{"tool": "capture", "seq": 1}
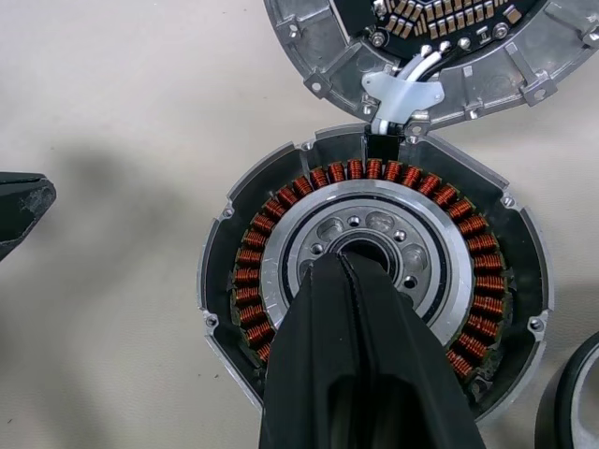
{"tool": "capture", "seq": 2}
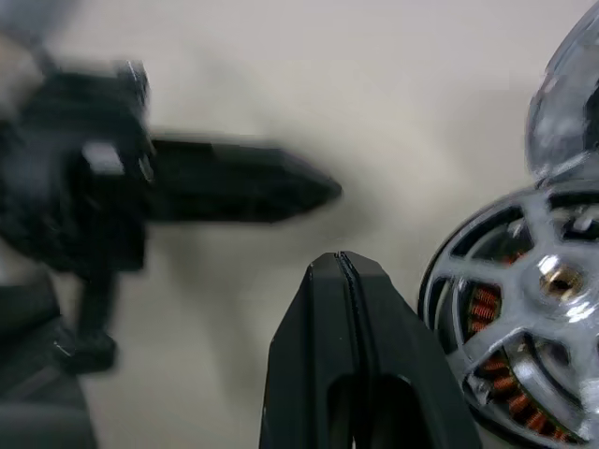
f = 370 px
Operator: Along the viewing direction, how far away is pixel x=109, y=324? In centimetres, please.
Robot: 14.7
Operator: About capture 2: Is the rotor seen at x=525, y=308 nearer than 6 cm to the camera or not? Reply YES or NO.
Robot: NO
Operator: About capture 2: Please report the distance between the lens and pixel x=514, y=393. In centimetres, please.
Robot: 11.1
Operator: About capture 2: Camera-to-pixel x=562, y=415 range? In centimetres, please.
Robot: 10.4
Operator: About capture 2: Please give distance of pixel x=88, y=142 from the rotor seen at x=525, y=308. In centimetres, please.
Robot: 13.7
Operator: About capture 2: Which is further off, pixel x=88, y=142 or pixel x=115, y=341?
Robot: pixel x=115, y=341
